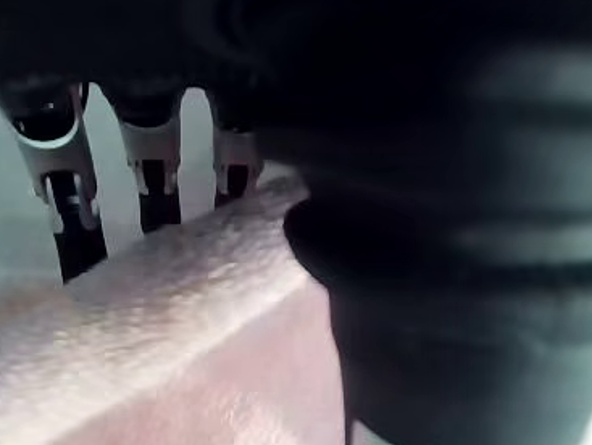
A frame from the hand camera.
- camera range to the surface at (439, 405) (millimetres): 67
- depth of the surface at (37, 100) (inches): 4
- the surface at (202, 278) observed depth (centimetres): 12
